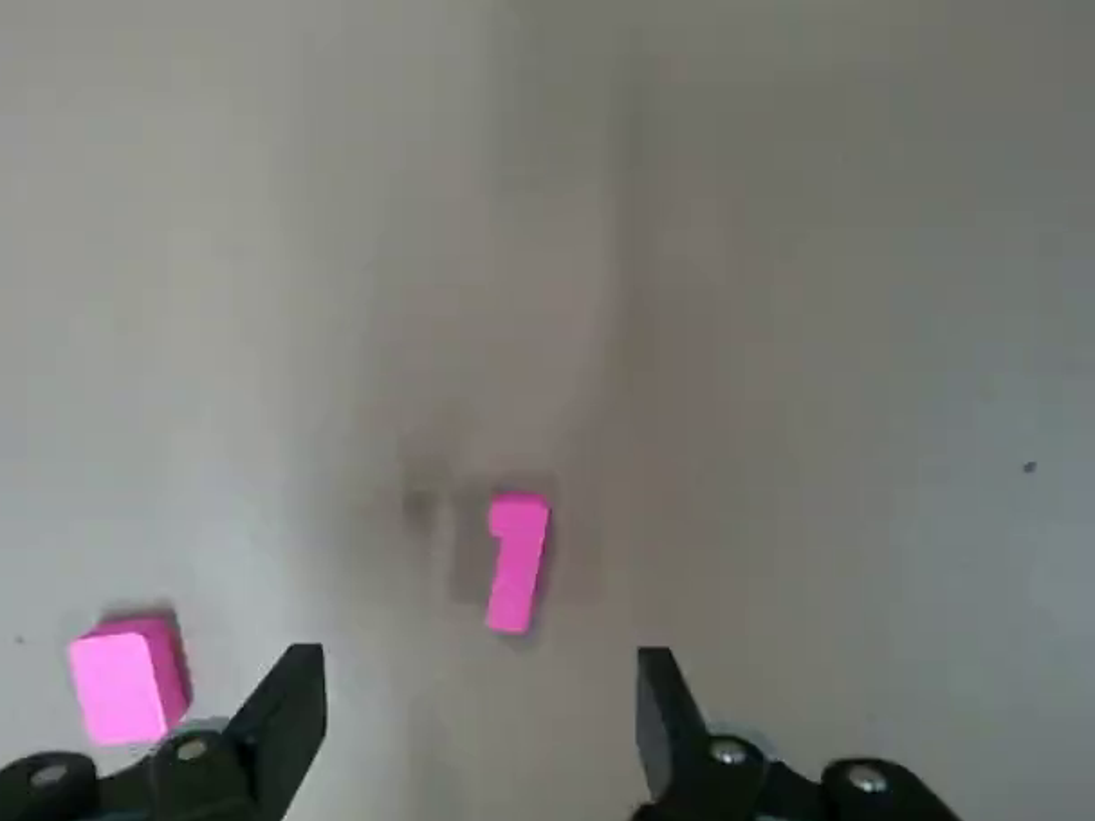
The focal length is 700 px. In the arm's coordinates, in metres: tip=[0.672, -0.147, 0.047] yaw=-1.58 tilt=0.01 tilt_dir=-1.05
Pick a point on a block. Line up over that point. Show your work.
Block: pixel (125, 681)
Spot straight below the gripper: (491, 612)
Offset right in the picture ≈ -0.105 m
Offset up in the picture ≈ -0.021 m
Picture right, in the arm's axes = (cos(yaw), sin(yaw)) = (cos(-1.58), sin(-1.58)) = (-0.009, -1.000)
Picture up, in the arm's axes = (-sin(yaw), cos(yaw)) = (1.000, -0.009)
Move = offset right · picture right + offset up · picture up = -0.105 · (-0.009, -1.000) + (-0.021) · (1.000, -0.009) = (-0.020, 0.105) m
New position = tip + move = (0.672, -0.147) + (-0.020, 0.105) = (0.652, -0.042) m
Distance to move = √((-0.020)² + 0.105²) = 0.107 m
Lined up before moving (within 0.02 m)? 0.107 ≥ 0.02, so no
